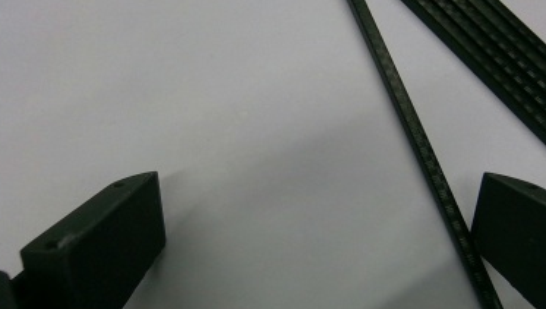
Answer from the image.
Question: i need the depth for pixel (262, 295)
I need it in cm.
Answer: About 9.5 centimetres.

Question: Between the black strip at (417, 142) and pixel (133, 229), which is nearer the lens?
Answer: Pixel (133, 229).

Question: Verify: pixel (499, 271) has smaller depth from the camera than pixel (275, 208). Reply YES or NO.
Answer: YES.

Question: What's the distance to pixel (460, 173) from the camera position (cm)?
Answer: About 10.3 centimetres.

